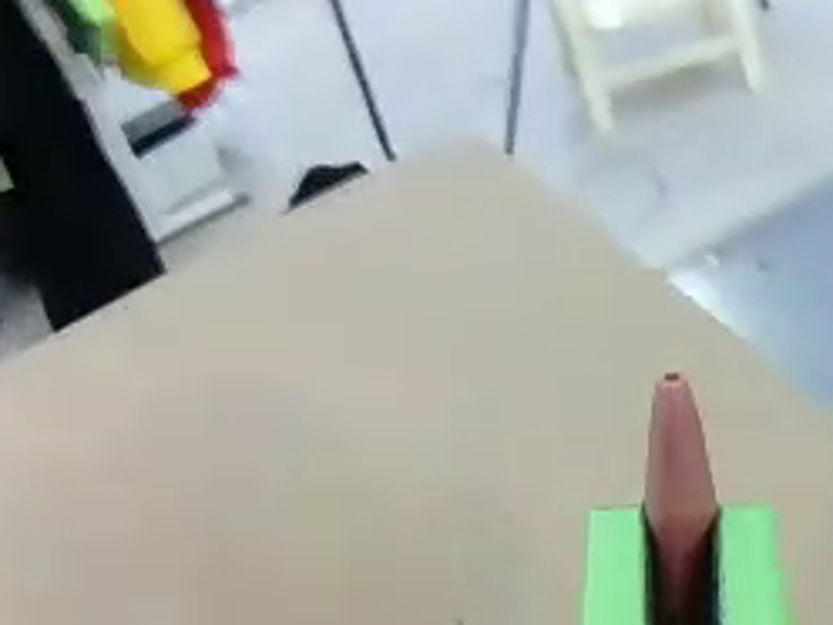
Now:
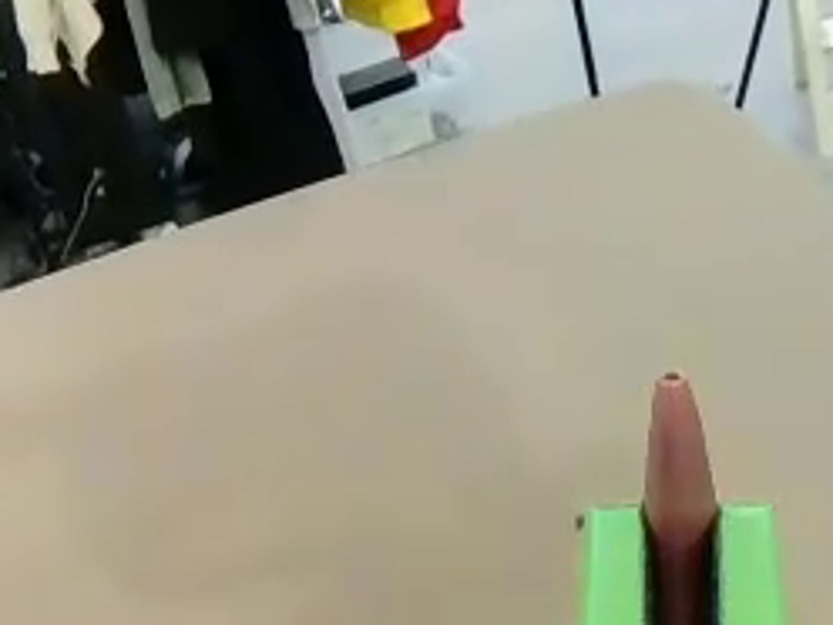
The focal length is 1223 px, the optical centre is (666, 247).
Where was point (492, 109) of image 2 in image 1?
[272, 131]
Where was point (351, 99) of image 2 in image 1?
[136, 147]
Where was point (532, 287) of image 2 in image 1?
[363, 361]
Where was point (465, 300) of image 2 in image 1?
[306, 383]
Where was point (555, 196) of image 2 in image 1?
[367, 269]
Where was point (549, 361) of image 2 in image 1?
[391, 429]
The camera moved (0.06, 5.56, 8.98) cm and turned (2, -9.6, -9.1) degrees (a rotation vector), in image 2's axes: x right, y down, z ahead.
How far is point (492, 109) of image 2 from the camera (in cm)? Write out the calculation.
In image 1: (272, 131)
Lens distortion: too large to triangulate
Estimated depth: about 325.0 cm
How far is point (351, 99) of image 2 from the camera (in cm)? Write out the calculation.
In image 1: (136, 147)
Lens distortion: too large to triangulate
Estimated depth: about 313.8 cm
